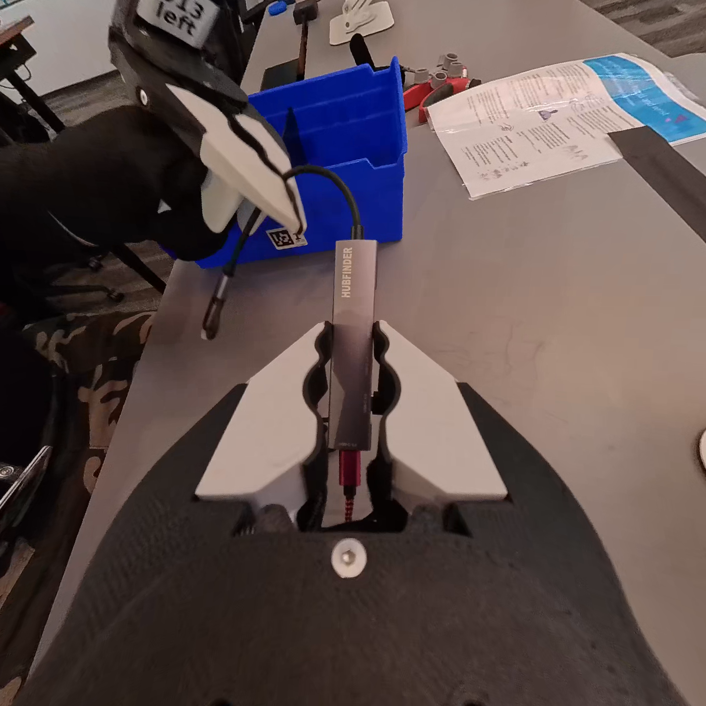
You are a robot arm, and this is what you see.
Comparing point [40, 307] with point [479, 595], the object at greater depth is point [40, 307].
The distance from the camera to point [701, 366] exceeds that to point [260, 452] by 14.6 cm.
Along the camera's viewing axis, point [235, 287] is 36.8 cm out.
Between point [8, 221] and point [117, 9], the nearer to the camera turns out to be point [117, 9].
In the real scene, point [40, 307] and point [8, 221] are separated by 42.5 cm, point to point.
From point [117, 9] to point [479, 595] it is 32.9 cm.
